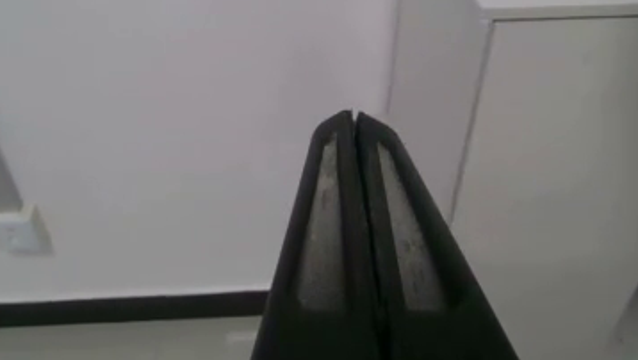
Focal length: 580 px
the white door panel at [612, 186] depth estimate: 0.57 m
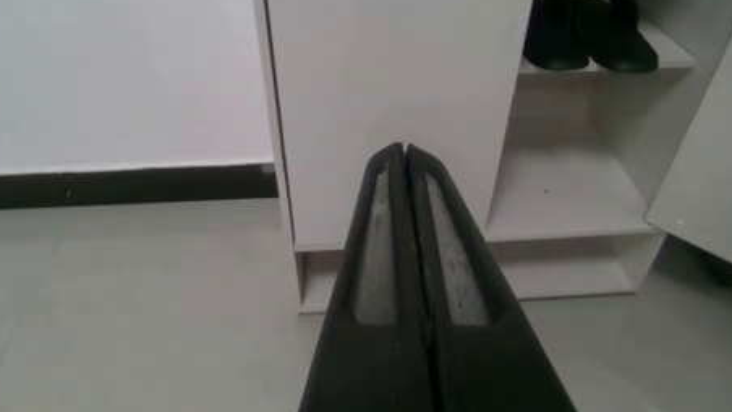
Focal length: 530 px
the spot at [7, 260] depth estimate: 0.86 m
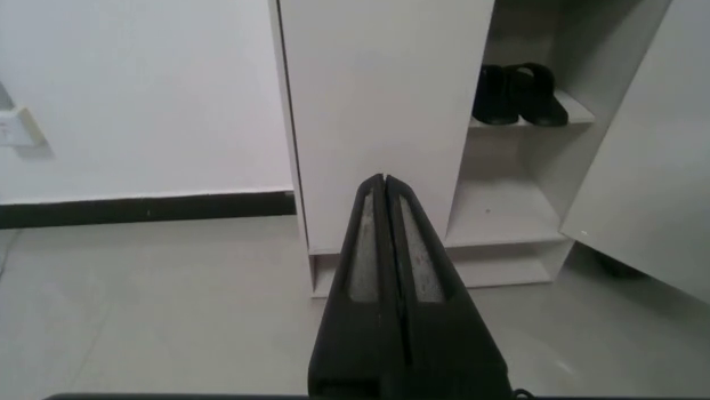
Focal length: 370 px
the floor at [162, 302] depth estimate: 0.77 m
